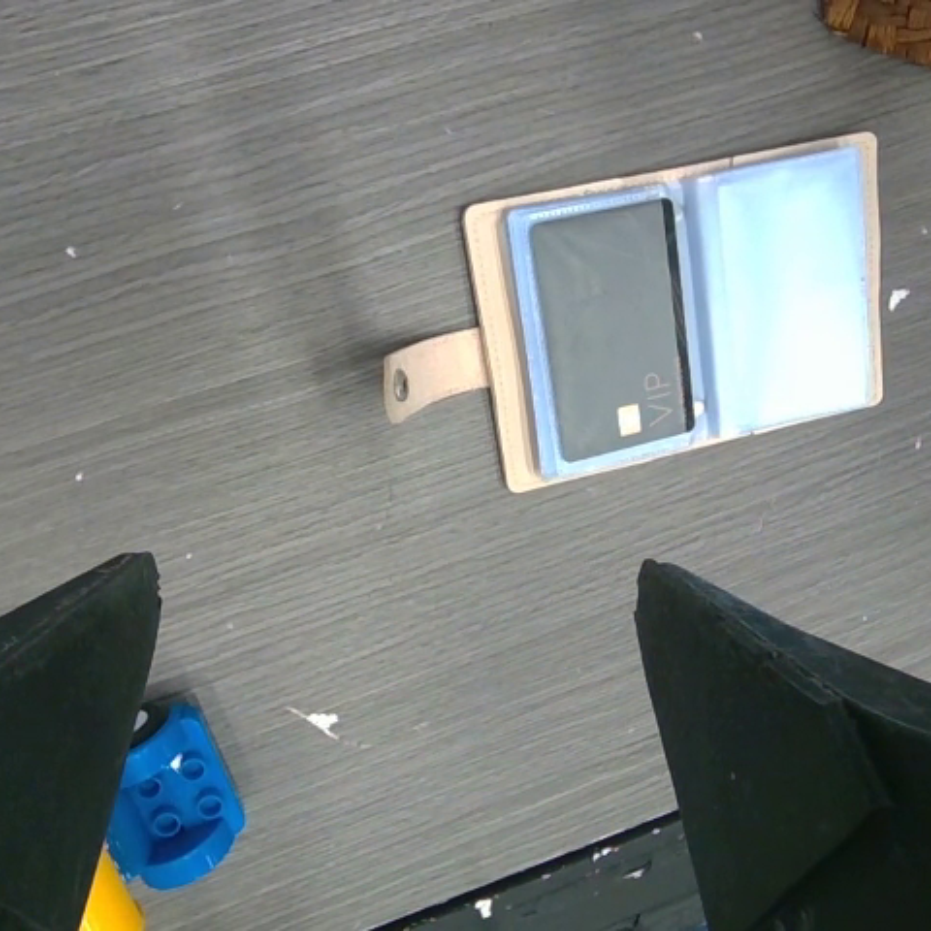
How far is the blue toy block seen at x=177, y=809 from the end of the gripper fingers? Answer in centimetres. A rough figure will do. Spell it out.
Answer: nineteen centimetres
